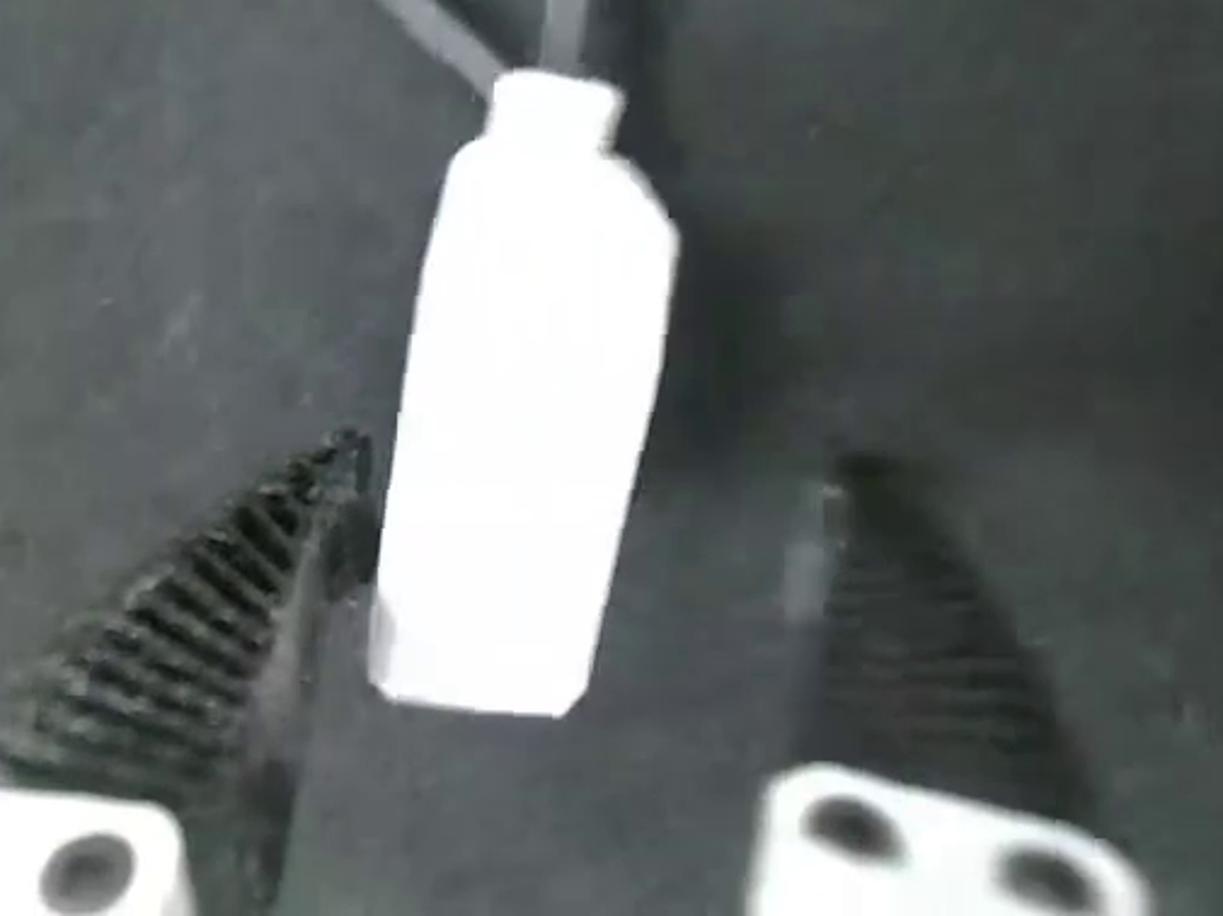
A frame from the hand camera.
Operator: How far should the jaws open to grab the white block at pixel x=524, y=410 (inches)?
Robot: 0.9
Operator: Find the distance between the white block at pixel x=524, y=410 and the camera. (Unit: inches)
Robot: 3.8
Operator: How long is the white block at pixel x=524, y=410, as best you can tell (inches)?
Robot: 2.4
